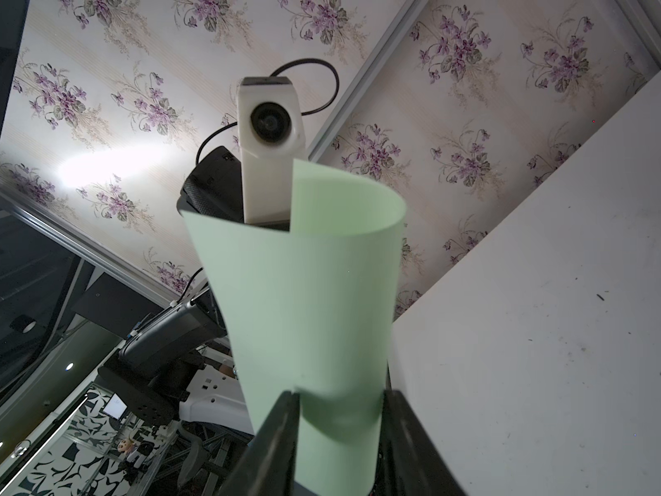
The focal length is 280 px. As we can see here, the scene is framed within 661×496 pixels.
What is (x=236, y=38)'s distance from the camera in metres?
0.518

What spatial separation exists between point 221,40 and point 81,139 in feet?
1.213

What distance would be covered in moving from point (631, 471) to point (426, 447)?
0.334 meters

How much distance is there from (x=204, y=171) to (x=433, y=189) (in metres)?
0.504

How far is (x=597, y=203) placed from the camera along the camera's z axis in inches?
16.26

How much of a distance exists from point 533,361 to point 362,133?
1.521ft

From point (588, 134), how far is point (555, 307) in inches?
15.19

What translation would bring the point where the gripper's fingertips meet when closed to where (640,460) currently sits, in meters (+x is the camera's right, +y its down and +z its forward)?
(0.272, 0.125, 0.145)

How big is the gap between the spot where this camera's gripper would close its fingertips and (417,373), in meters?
0.486

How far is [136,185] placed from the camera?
25.12 inches

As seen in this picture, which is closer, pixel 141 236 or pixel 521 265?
pixel 521 265

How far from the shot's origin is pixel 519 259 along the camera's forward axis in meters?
0.475

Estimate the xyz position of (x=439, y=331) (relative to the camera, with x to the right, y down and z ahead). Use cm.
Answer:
(21.3, 15.1, 53.5)

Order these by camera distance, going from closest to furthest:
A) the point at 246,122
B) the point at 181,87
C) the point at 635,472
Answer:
the point at 246,122 < the point at 635,472 < the point at 181,87

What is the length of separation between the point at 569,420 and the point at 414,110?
50.7cm

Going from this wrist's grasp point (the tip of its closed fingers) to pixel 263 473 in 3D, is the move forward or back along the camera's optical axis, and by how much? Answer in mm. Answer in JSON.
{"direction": "back", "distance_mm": 34}

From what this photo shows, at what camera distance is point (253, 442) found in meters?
0.070

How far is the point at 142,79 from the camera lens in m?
0.552

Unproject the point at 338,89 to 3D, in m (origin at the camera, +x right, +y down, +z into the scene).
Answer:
(0.016, -0.285, 0.535)

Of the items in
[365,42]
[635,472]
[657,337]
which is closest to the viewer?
[635,472]

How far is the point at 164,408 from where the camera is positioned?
370mm

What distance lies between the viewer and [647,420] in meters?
0.249

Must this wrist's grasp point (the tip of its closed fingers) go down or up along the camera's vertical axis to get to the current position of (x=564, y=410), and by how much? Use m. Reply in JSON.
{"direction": "down", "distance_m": 0.119}

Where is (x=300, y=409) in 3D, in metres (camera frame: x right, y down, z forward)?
(-0.009, 0.046, 0.085)

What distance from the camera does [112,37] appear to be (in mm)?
525

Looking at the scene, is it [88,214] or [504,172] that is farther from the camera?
[88,214]

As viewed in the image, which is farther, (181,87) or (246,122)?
(181,87)
